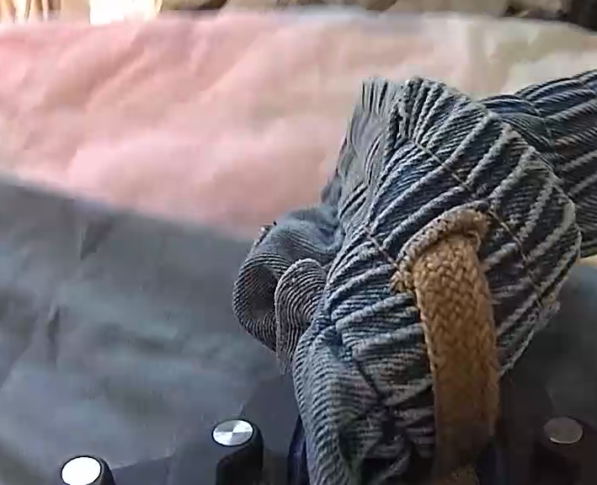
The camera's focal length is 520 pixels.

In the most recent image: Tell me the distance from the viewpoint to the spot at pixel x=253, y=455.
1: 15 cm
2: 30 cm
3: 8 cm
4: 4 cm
3
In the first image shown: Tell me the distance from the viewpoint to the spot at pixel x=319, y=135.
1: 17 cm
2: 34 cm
2
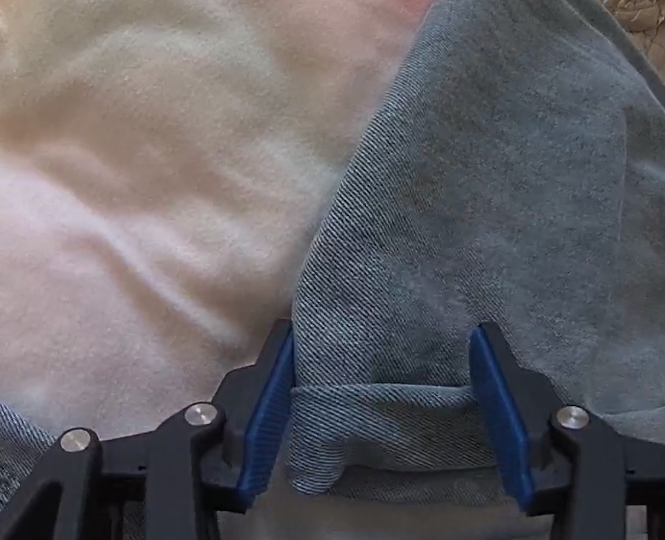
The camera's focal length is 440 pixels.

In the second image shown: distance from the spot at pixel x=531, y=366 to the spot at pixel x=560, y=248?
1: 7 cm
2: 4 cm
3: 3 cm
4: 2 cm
2
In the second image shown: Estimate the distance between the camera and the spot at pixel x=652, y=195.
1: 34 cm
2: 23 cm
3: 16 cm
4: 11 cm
3
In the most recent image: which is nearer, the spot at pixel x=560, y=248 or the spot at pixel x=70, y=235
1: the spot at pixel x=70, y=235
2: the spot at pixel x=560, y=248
1
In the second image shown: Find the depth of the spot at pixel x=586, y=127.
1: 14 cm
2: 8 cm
1
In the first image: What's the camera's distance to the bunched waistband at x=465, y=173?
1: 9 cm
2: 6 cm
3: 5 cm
1
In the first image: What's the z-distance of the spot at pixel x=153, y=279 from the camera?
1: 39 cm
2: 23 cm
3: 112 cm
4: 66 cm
2
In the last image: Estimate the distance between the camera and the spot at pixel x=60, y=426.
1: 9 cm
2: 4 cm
1
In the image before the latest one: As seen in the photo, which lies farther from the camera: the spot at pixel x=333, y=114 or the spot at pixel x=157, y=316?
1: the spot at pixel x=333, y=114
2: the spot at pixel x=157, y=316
1
